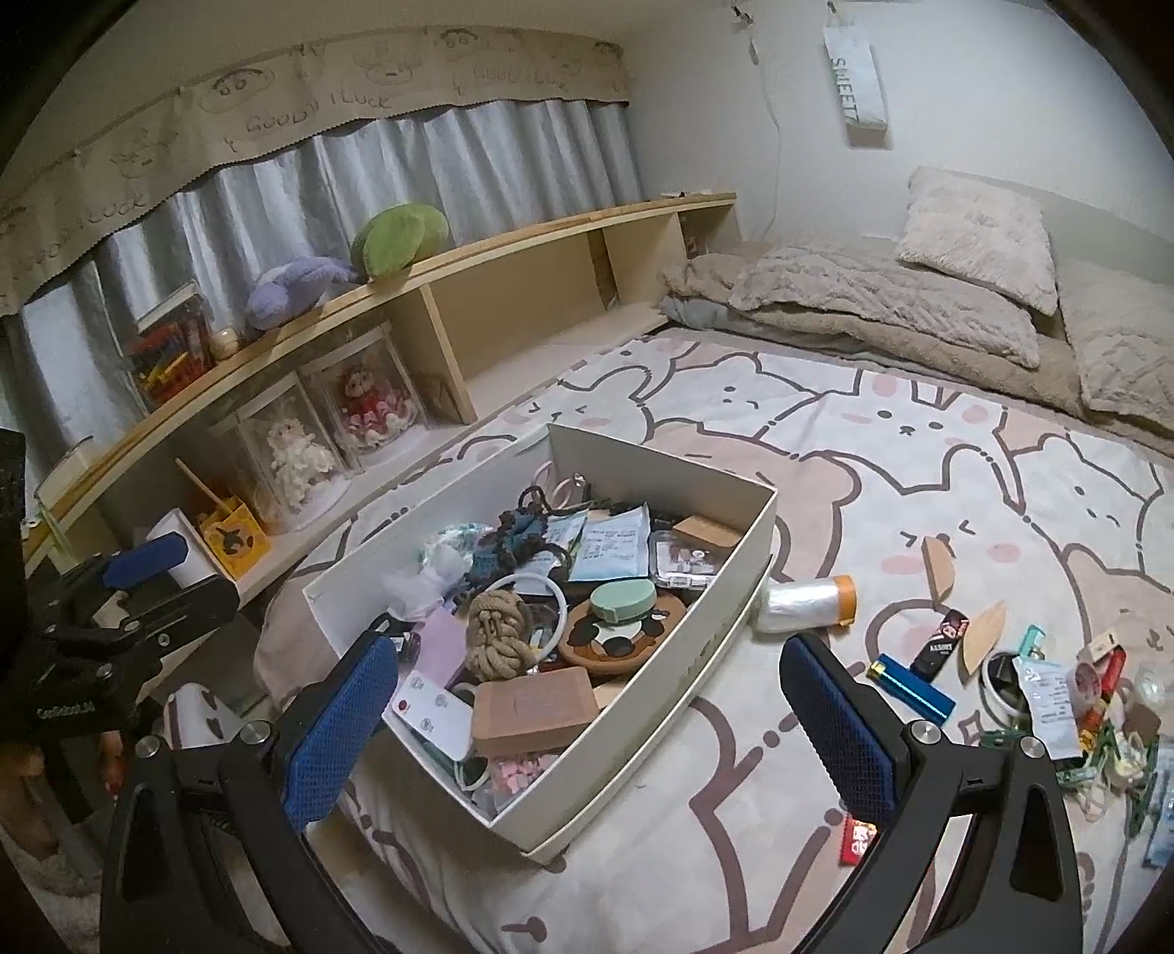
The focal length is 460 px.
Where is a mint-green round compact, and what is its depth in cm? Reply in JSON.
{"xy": [624, 599], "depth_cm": 32.5}
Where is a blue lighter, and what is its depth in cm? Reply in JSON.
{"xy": [914, 690], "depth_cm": 26.1}
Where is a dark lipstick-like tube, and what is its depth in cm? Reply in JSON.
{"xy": [946, 638], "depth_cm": 28.2}
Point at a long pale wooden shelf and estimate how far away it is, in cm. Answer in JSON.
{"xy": [513, 249], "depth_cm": 68.0}
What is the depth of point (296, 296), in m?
0.438
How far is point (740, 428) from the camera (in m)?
0.635
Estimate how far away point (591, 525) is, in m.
0.429
